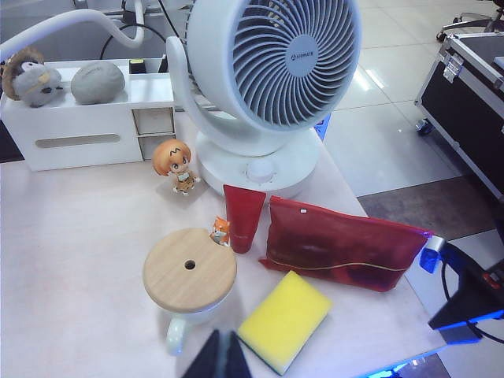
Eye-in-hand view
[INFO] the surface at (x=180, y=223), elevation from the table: 0.0 cm.
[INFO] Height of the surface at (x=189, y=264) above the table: 7.7 cm.
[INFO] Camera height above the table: 45.0 cm.
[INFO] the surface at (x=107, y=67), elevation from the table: 15.9 cm.
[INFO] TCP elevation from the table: 35.3 cm.
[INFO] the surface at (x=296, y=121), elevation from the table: 16.4 cm.
